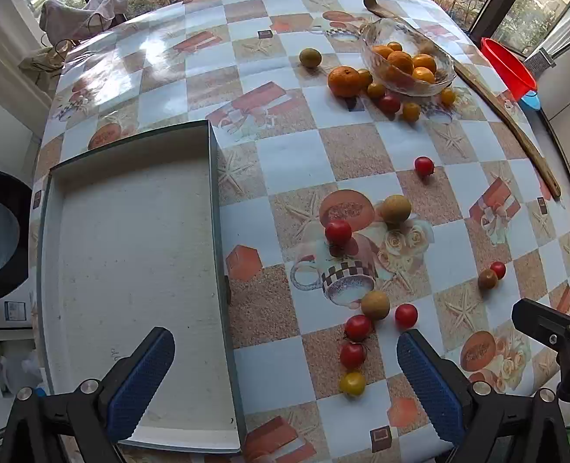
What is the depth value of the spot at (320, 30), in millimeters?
317
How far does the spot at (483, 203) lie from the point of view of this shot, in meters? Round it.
0.25
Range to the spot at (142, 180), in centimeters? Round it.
25
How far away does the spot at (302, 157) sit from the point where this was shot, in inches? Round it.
10
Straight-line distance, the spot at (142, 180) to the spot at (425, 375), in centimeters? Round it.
28
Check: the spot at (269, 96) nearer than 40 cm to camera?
Yes
